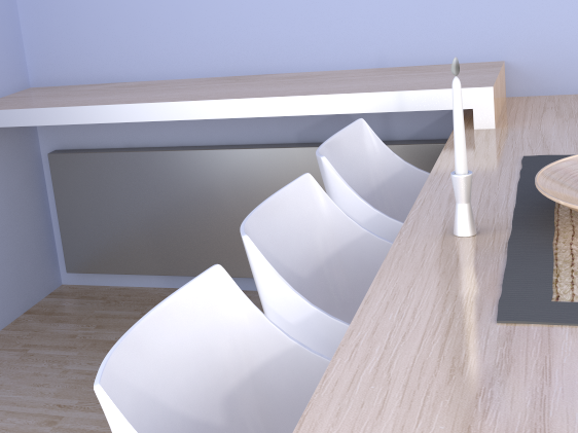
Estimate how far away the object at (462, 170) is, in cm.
174.4
